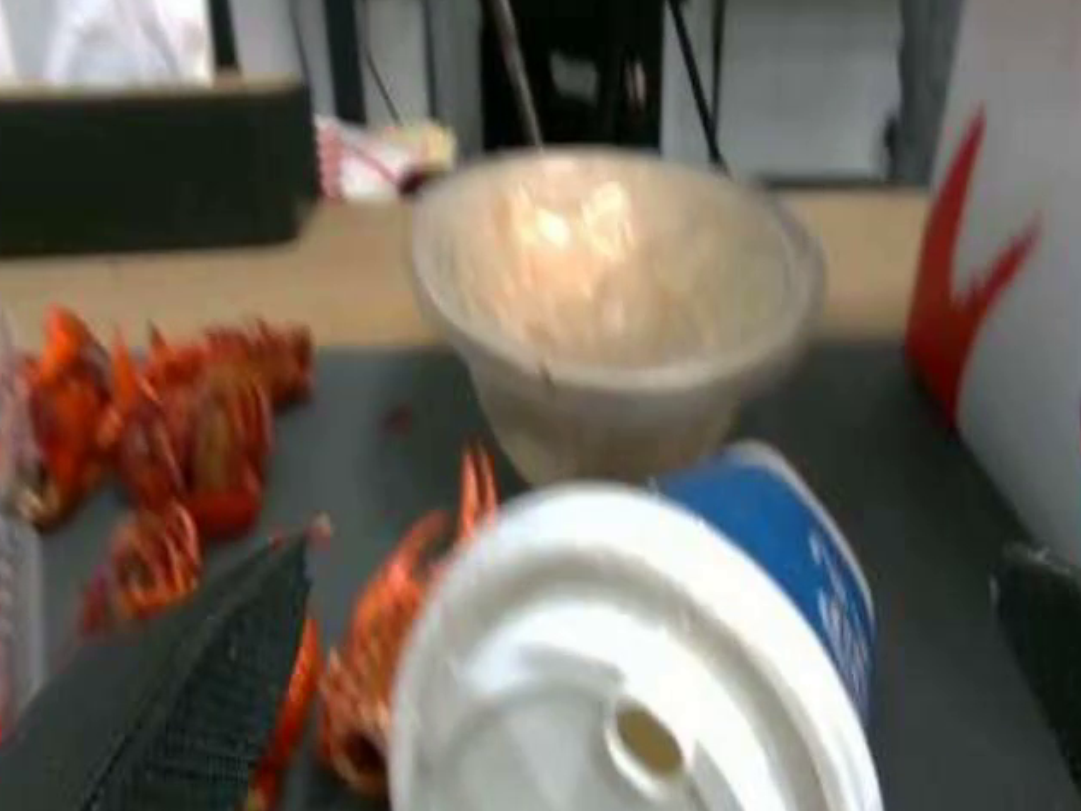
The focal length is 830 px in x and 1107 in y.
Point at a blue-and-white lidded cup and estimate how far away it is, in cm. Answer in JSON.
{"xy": [645, 772], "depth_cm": 12.5}
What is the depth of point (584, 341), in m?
0.376
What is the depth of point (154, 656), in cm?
8.8
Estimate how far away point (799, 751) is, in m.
0.124
